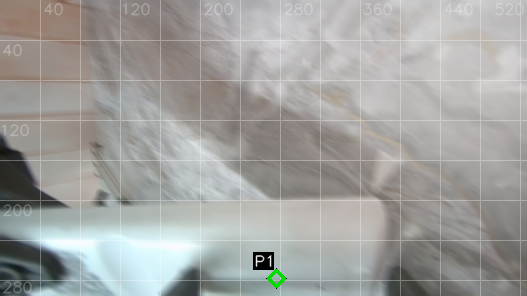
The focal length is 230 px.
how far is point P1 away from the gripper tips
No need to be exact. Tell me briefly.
It measures 12mm.

